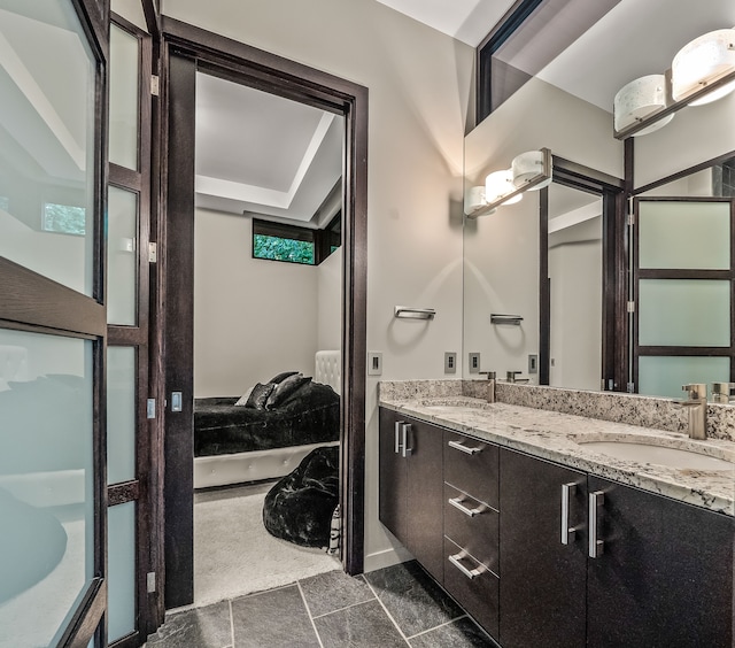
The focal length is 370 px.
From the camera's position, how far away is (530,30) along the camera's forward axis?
2094 millimetres

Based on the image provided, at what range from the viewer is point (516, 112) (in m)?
2.10

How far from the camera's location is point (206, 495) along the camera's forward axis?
2.88m

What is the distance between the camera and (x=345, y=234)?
2004 millimetres

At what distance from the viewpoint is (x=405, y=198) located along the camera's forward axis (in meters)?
2.10

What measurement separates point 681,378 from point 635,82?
1.15 m

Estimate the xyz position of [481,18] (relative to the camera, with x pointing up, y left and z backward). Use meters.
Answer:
(1.79, -0.67, -2.17)

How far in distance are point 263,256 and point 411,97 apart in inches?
130

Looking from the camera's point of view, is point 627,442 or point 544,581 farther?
point 627,442

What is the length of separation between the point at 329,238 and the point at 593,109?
12.5ft

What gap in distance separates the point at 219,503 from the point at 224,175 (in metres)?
3.45

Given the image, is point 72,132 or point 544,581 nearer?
point 72,132

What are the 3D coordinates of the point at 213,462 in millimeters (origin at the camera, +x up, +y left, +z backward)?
(-1086, 1212, -2891)

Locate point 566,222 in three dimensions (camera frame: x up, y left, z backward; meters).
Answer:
(0.51, -0.99, -1.83)

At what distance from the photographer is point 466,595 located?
52.4 inches

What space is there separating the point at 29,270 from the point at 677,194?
74.1 inches

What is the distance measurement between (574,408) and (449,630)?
1.07 metres

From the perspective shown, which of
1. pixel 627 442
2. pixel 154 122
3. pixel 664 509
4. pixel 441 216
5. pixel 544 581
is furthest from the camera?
pixel 441 216

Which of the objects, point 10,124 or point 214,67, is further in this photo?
point 214,67

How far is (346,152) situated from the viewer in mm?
1984

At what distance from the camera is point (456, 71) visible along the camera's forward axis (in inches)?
90.8

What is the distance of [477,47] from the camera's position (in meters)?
2.35

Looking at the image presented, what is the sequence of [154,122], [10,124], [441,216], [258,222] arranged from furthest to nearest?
1. [258,222]
2. [441,216]
3. [154,122]
4. [10,124]
